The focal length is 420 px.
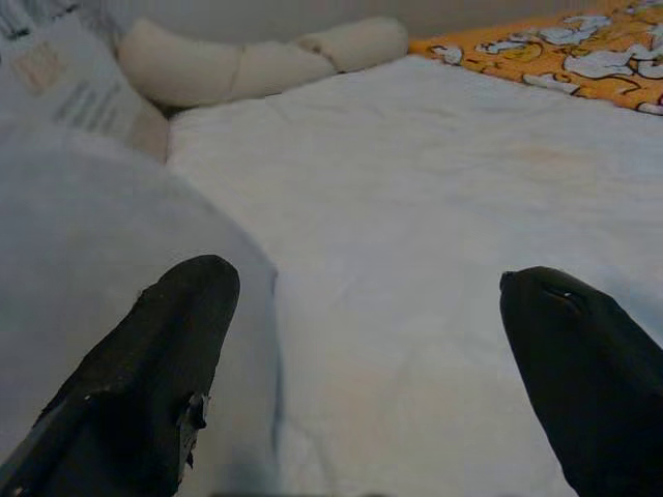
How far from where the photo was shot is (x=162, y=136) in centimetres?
82.4

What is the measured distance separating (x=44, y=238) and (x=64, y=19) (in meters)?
0.723

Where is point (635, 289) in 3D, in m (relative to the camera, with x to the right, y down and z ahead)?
(0.258, 0.031, 0.362)

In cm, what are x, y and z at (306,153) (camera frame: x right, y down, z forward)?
(-5.1, -16.3, 69.2)

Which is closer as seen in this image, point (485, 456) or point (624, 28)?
point (485, 456)

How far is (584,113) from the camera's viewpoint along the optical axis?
0.678 m

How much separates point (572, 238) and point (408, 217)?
17.2 cm

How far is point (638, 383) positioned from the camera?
0.201 feet

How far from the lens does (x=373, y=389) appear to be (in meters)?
0.306

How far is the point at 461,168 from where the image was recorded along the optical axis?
58.1cm

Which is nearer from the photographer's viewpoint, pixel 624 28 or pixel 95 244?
pixel 95 244

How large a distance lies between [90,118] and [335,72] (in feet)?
2.076

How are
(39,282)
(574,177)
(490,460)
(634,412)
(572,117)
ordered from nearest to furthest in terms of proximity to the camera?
(634,412) < (39,282) < (490,460) < (574,177) < (572,117)

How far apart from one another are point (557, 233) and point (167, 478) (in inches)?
17.83

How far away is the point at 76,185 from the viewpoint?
0.719 ft

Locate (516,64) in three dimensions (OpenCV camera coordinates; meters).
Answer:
(0.386, -0.406, 0.897)

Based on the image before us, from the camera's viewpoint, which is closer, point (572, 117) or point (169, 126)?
point (572, 117)

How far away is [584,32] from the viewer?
103.9 centimetres

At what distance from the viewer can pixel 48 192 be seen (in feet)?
0.667

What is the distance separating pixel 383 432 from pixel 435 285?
154 mm

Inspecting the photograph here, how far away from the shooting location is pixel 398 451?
0.878 ft

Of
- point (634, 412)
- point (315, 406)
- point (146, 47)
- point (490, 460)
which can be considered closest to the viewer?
point (634, 412)

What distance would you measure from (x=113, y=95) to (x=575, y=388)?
0.843m
